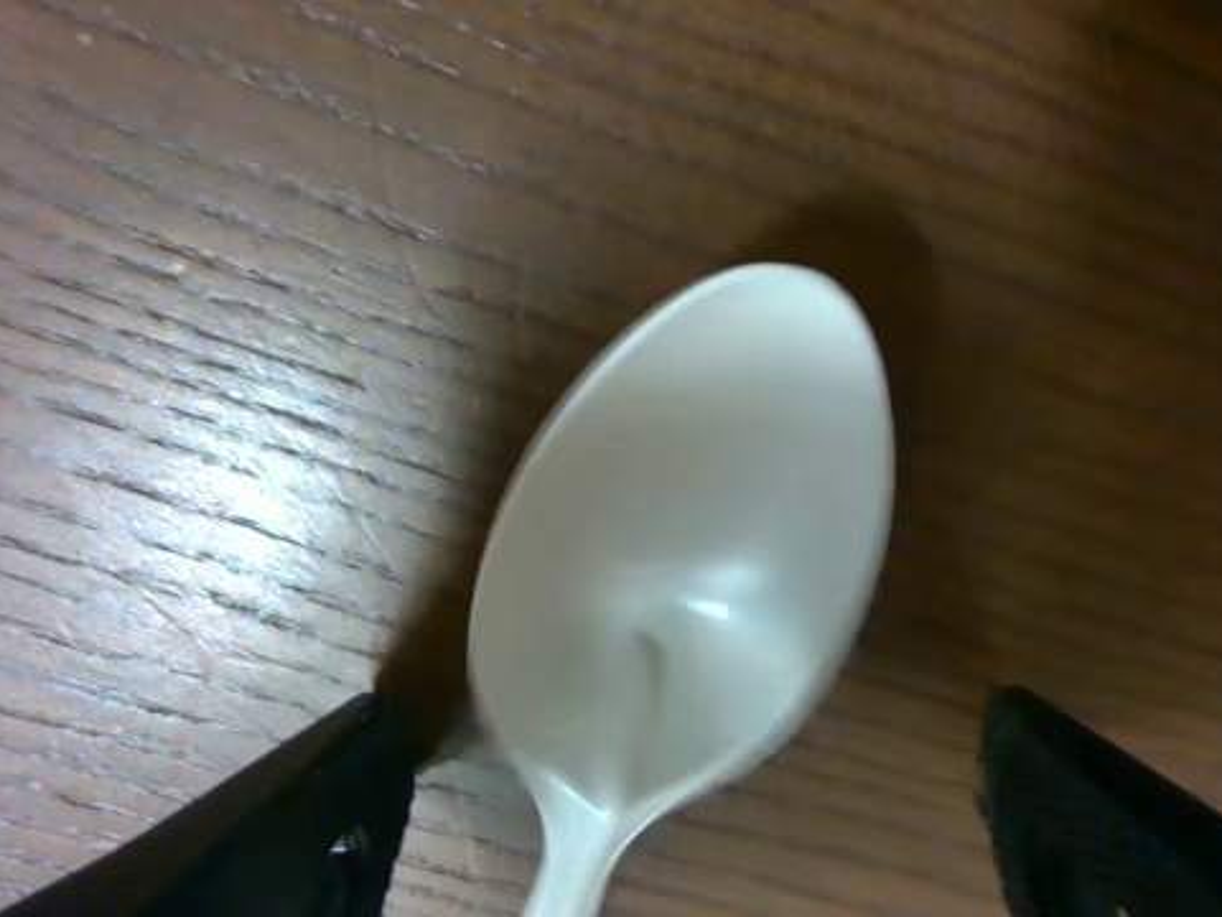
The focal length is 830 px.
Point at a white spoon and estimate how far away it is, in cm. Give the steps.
Location: (683, 548)
Opposite edges: (499, 507), (834, 674)
Size in the image = √((834 − 499)² + (674 − 507)²) = 374 px
Real size ≈ 4.1 cm
Depth = focal length × real size ÷ size in the image = 830 × 4.1 ÷ 374 = 9.1 cm
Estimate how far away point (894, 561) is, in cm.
9.2
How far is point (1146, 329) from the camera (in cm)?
8.5
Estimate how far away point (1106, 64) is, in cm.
7.7
